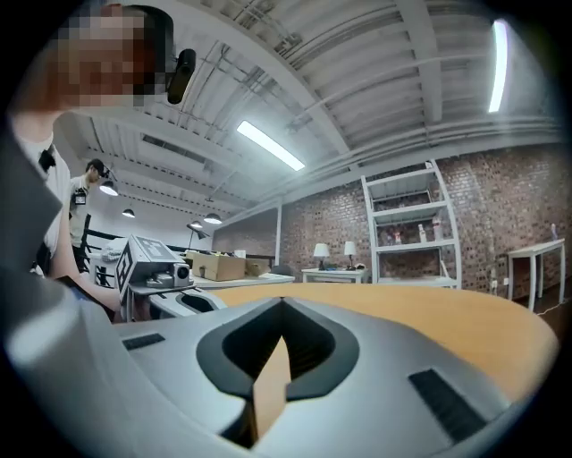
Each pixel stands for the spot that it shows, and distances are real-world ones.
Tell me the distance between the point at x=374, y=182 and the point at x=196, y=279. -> ~197 centimeters
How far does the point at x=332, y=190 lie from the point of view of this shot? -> ~241 centimeters
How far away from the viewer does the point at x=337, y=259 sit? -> ~213 centimeters
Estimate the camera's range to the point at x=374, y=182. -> ~146 centimeters
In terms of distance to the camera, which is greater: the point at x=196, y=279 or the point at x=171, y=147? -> The point at x=171, y=147
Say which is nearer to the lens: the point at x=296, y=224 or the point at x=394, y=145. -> The point at x=394, y=145
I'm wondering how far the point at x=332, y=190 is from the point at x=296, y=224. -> ~102 centimeters
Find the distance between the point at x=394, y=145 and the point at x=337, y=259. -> ~203 centimeters
